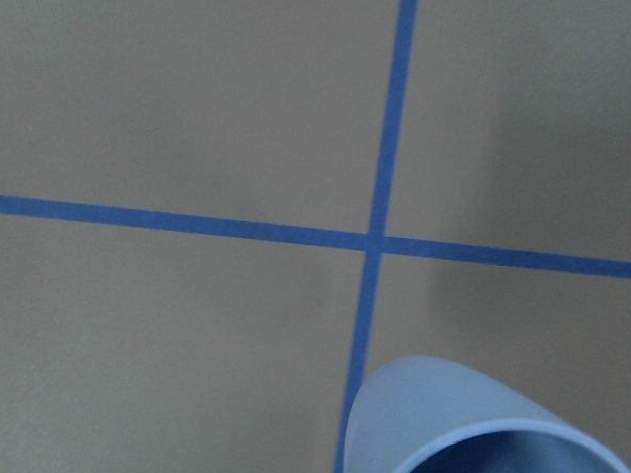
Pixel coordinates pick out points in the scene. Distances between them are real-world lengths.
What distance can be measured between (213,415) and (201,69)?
0.199m

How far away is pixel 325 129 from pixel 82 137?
0.135 meters

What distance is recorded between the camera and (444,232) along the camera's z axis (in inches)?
11.50

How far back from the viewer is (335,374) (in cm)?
29.6

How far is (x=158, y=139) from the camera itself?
0.279 m

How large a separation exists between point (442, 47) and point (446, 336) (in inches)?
6.58

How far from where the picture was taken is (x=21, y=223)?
27.9cm

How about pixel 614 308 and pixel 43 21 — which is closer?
pixel 43 21

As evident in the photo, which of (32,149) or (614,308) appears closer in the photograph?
(32,149)

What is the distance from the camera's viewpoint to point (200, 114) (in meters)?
0.279

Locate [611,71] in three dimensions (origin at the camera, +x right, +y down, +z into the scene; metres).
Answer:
(0.171, -0.096, 0.289)

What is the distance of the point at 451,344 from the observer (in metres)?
0.298

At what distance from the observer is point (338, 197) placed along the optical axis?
0.287 metres

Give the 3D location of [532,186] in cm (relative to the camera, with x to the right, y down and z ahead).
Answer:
(12.7, -2.9, 29.2)

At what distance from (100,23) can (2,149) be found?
0.088 metres

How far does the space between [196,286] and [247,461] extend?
4.34 inches

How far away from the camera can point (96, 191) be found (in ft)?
0.918

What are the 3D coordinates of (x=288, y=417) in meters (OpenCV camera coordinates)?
(-0.016, 0.108, 0.297)

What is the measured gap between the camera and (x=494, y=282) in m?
0.296

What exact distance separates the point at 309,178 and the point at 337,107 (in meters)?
0.043
